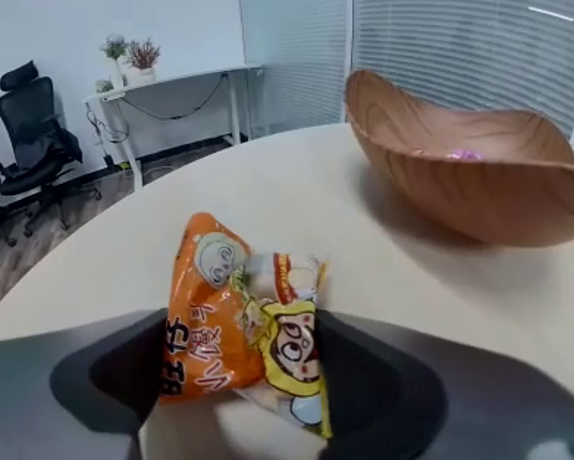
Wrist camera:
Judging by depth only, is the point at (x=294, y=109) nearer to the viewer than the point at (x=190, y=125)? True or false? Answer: true
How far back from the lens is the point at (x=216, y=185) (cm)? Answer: 20.7
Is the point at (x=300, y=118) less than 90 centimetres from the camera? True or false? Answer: false
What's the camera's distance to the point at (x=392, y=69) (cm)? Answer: 67.3
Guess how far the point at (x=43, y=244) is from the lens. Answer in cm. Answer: 95.5
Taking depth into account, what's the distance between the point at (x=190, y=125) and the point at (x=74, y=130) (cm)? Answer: 96.9
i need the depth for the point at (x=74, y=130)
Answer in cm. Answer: 112.7
